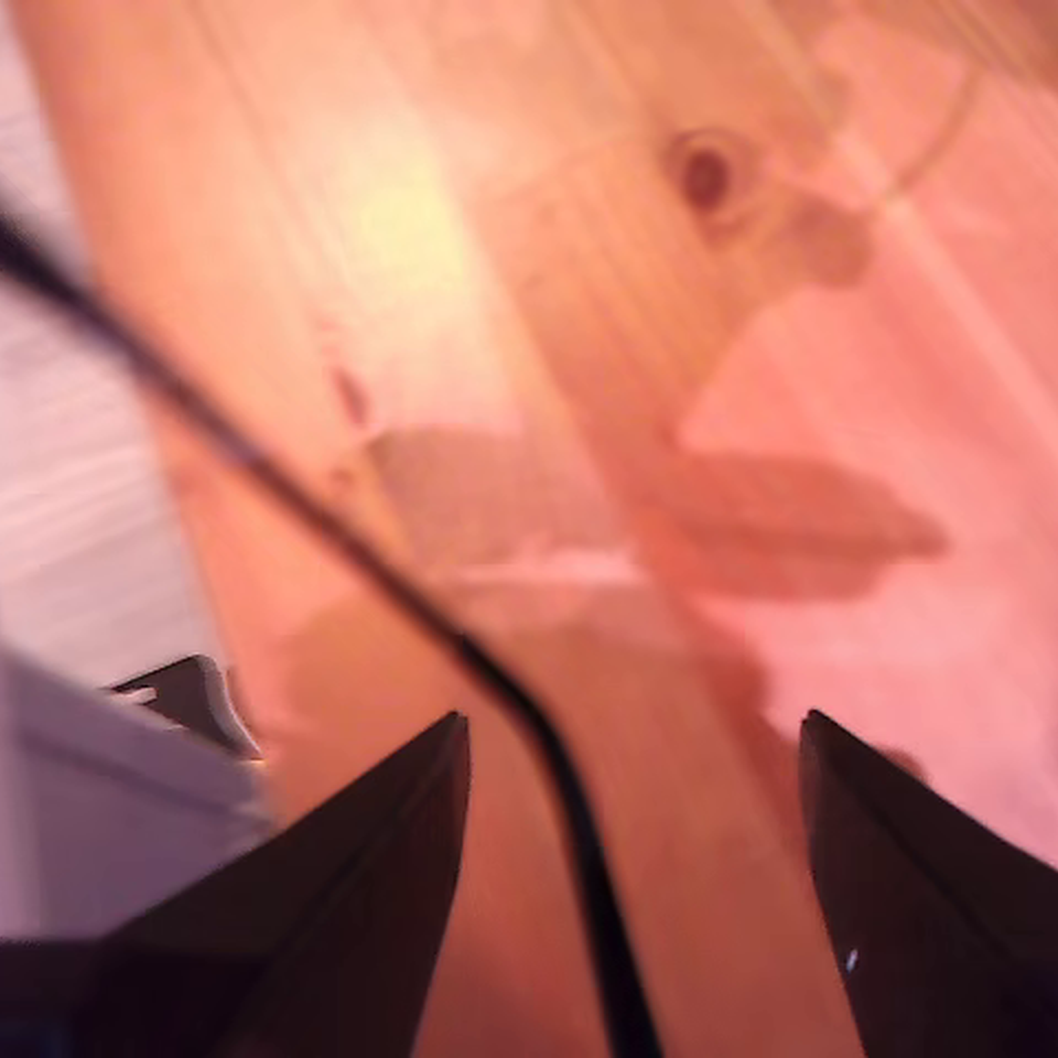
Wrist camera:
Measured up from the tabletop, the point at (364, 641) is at 0.0 centimetres.
